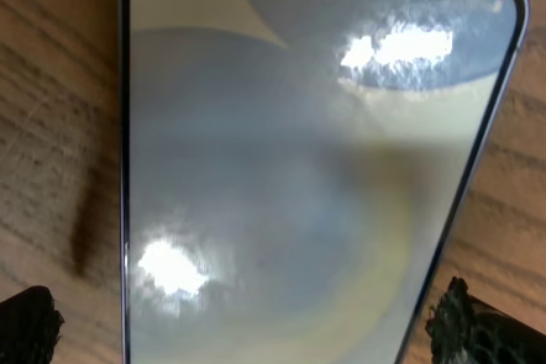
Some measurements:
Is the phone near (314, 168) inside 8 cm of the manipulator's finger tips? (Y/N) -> Y
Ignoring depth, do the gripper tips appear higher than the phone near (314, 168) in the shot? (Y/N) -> N
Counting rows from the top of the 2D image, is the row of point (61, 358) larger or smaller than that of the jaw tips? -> larger
